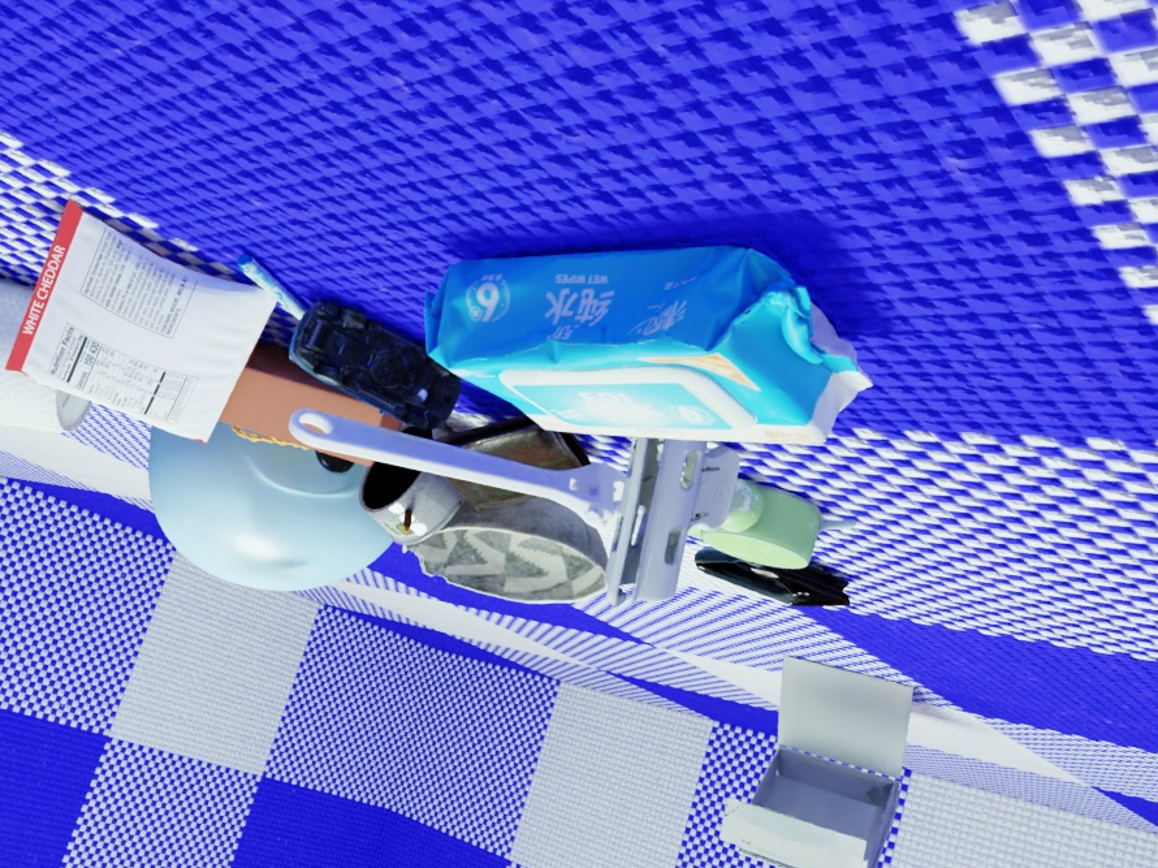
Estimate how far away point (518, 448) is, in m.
0.877
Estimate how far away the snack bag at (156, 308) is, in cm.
79.0
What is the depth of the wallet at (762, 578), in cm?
106.2
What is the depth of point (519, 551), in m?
0.996
